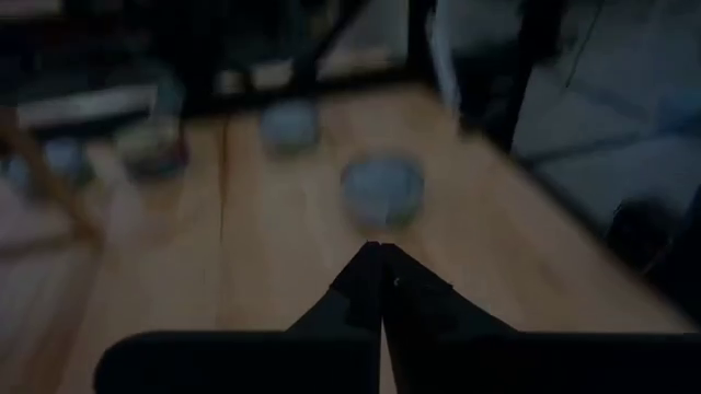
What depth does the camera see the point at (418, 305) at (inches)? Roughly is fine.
approximately 3 in

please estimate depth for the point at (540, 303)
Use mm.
approximately 273 mm

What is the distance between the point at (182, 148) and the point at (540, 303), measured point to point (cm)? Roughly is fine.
approximately 43 cm

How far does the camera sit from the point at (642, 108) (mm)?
approximately 2159 mm

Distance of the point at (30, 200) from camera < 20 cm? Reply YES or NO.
NO

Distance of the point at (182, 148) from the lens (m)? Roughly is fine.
approximately 0.45 m

